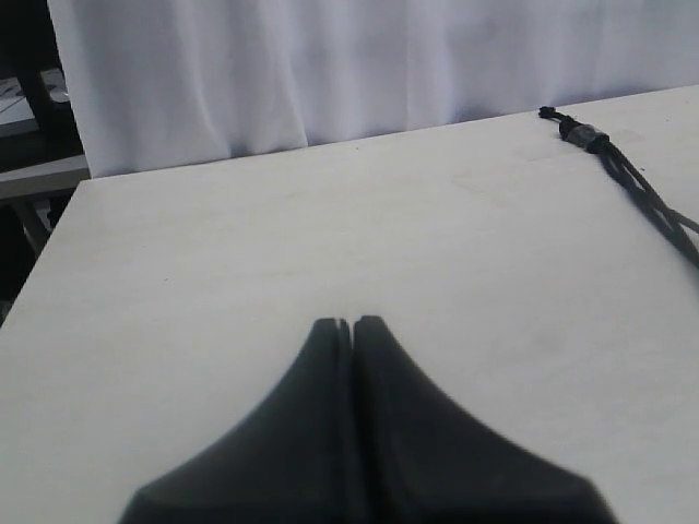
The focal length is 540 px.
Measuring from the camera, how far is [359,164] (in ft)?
2.043

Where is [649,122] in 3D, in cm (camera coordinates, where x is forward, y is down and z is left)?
(63.5, -13.4, -35.3)

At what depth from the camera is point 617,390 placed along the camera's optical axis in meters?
0.327

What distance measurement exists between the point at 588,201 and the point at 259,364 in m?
0.339

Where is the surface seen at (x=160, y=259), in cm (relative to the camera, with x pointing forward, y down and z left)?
(49.6, 2.0, 17.2)

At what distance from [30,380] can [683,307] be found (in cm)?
46.1

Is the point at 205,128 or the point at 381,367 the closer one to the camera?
the point at 381,367

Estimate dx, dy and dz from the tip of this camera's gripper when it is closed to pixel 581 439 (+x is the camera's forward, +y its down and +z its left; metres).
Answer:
(0.182, 0.080, -0.128)

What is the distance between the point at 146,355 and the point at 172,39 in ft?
1.172

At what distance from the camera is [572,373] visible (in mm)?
340

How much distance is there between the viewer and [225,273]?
468 millimetres

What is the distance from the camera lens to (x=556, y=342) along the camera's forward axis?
1.193 feet

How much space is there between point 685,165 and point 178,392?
51.7 centimetres

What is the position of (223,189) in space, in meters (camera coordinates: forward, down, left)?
(0.601, -0.054, 0.139)

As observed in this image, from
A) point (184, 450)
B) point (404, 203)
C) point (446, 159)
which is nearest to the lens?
point (184, 450)

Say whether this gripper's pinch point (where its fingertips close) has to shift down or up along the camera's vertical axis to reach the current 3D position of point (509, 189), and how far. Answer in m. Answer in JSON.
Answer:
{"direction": "up", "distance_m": 0.080}

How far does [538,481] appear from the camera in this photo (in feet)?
0.183

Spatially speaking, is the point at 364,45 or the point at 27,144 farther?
the point at 27,144

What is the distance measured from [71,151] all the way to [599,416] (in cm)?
69.8

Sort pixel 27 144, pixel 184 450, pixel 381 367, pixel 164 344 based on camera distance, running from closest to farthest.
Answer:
pixel 381 367 < pixel 184 450 < pixel 164 344 < pixel 27 144

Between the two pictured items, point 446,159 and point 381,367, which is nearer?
point 381,367

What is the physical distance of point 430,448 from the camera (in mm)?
66

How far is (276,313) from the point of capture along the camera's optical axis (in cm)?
41.6

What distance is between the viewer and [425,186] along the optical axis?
56.3 centimetres

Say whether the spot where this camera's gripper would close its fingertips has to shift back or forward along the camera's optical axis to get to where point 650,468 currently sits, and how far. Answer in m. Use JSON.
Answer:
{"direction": "forward", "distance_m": 0.164}

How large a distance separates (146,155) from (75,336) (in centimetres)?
29.6

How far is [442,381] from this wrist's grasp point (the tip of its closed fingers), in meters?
0.241
